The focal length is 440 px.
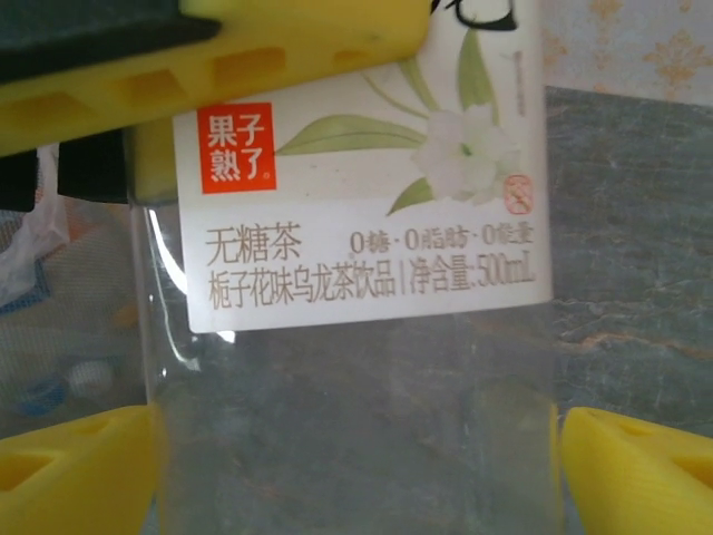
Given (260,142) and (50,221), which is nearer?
(260,142)

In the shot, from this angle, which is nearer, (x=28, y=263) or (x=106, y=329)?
(x=28, y=263)

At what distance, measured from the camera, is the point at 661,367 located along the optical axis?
28.6 centimetres

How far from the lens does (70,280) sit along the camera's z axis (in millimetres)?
333

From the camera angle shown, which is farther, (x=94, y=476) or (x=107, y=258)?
(x=107, y=258)

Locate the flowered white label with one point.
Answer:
[368,167]

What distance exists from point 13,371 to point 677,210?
1.757 feet

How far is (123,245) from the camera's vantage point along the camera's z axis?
37.0cm

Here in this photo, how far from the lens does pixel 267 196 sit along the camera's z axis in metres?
0.07

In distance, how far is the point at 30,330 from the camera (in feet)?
1.05

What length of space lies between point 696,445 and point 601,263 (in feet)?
1.02

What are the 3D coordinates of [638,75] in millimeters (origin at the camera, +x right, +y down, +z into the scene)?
(288, -196, 447)

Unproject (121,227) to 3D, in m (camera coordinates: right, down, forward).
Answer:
(-0.203, -0.030, 0.367)

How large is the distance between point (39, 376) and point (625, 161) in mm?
536

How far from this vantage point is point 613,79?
470 millimetres

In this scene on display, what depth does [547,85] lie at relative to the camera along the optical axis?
0.53m

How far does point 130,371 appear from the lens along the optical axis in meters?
0.39

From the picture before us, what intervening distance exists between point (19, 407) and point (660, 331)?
48.2 centimetres
